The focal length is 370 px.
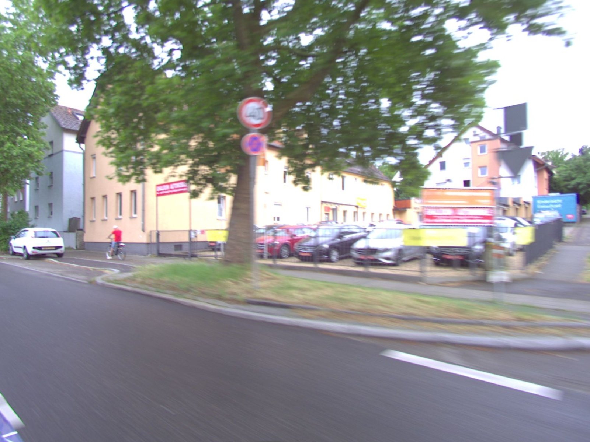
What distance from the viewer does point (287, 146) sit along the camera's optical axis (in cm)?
932

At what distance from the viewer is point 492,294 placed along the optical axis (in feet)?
30.8

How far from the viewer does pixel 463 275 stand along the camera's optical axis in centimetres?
1136

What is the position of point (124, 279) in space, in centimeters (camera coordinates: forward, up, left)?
(956, -152, 455)

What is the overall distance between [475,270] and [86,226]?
81.6 ft

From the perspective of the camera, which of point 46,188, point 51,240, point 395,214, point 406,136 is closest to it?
point 406,136

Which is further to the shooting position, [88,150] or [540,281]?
[88,150]

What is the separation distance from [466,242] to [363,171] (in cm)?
386

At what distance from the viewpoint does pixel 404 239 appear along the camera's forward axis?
11.5 m

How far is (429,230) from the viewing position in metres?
11.2

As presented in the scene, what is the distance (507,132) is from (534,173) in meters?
43.0

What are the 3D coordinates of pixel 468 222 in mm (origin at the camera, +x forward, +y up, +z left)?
(12449, -40, -5679)

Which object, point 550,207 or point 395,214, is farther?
point 395,214

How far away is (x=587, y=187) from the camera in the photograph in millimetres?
45044

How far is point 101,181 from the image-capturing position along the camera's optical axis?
79.2 ft

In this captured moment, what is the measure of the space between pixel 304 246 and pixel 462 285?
20.5ft

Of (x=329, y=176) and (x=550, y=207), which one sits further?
(x=550, y=207)

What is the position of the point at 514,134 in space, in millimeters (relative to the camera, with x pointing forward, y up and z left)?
(8172, 1795, -4680)

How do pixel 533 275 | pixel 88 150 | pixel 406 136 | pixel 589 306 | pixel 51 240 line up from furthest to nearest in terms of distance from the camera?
pixel 88 150 → pixel 51 240 → pixel 533 275 → pixel 406 136 → pixel 589 306

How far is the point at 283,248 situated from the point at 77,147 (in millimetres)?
24313

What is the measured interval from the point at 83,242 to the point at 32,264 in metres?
12.7

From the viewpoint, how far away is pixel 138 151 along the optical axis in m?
9.81

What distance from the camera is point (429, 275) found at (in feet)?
37.8
